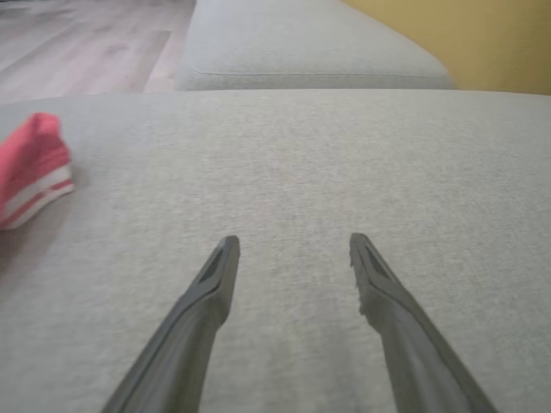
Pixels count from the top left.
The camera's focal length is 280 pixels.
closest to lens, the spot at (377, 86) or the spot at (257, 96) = spot at (257, 96)
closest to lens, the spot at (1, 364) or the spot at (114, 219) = spot at (1, 364)
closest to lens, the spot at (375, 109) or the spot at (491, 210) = spot at (491, 210)
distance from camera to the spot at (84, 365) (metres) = 0.111
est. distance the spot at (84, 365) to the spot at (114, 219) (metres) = 0.079
